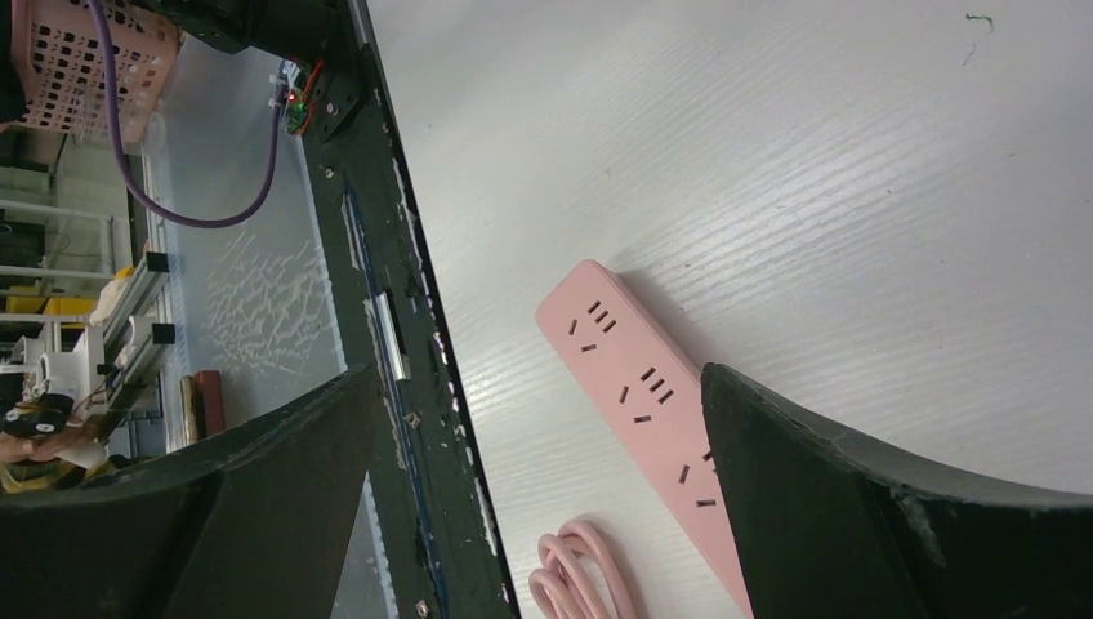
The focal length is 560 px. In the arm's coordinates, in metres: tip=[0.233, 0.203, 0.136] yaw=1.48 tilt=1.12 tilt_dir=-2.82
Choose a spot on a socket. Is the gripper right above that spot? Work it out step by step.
Socket: at (628, 364)
Going straight down, the gripper lands at: (723, 366)
Gap right in the picture ≈ -0.032 m
Gap up in the picture ≈ 0.001 m
Picture right, in the arm's axes = (cos(yaw), sin(yaw)) = (cos(1.48), sin(1.48)) = (0.091, 0.996)
Picture up, in the arm's axes = (-sin(yaw), cos(yaw)) = (-0.996, 0.091)
Move = gap right × picture right + gap up × picture up = -0.032 × (0.091, 0.996) + 0.001 × (-0.996, 0.091) = (-0.004, -0.032) m
Goal = tip + move = (0.233, 0.203) + (-0.004, -0.032) = (0.229, 0.171) m
Distance to move = √((-0.004)² + (-0.032)²) = 0.032 m
Lined up (within 0.02 m)? 0.032 ≥ 0.02, so no
